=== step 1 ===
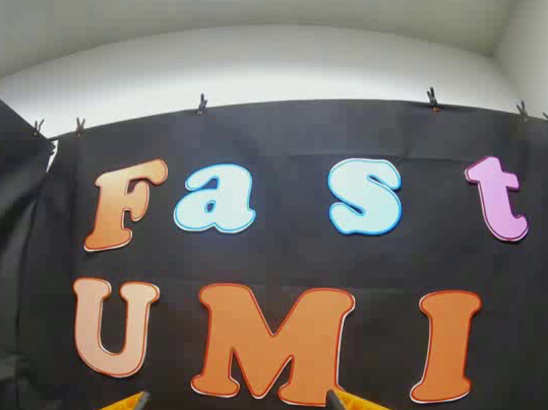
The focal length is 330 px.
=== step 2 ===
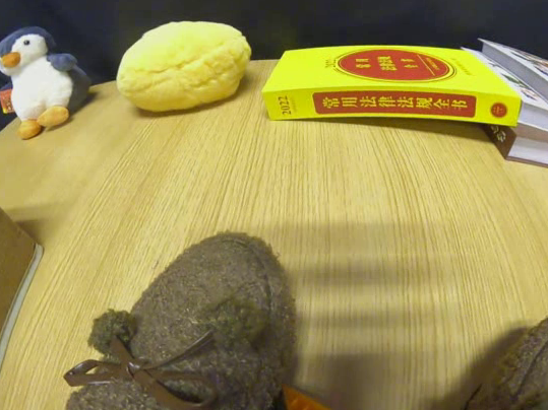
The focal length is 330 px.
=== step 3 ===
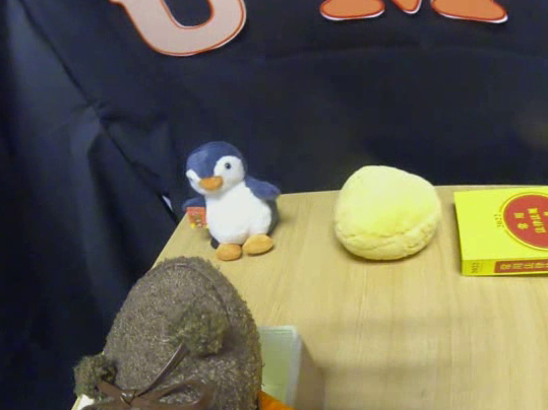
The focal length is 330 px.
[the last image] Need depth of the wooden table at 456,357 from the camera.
It's 0.333 m away.
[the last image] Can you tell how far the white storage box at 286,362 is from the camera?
Approximately 0.231 m.
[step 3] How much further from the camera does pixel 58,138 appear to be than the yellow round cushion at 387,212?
Depth difference is 0.317 m.
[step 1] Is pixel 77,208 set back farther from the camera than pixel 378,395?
Yes
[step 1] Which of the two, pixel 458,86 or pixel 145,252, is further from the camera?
My answer is pixel 458,86.
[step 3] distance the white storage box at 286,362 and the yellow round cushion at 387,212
My estimate is 0.303 m.
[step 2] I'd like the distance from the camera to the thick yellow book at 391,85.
0.288 m or so.
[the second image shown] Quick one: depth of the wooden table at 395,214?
Depth: 0.242 m.
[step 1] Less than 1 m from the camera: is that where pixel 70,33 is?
No
